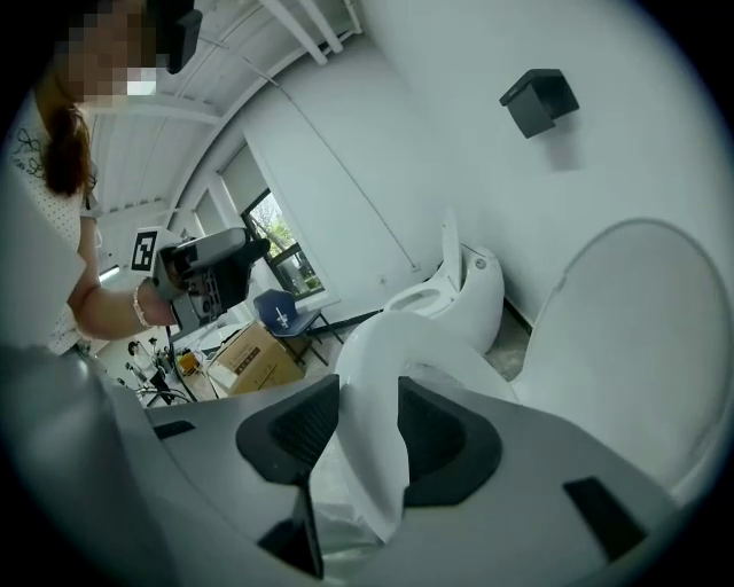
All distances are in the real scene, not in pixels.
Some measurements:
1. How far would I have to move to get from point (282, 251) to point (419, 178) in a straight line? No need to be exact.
177 cm
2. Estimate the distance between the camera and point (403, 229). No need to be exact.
139 cm
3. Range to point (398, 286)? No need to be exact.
163 cm
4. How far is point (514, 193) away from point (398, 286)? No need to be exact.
119 cm
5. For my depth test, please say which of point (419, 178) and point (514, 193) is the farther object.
point (419, 178)
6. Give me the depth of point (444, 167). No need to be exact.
109 cm
